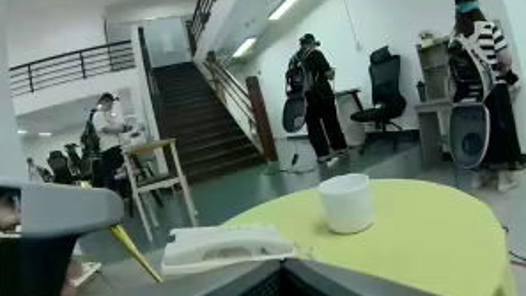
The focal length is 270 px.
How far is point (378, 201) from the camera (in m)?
0.638
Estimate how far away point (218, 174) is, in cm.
387.6
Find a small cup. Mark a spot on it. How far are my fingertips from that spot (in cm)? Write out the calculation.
Where the fingertips would meet: at (266, 253), depth ≈ 10.7 cm
Small cup: at (346, 202), depth ≈ 49.1 cm
Forward = object depth − fingertip depth = 49.1 − 10.7 = 38.4 cm
Right of the fingertips ≈ 12.8 cm
Down from the fingertips ≈ 9.1 cm
Total distance = √(forward² + right² + down²) = √(38.4² + 12.8² + 9.1²) = 41.5 cm
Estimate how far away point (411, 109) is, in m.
3.023
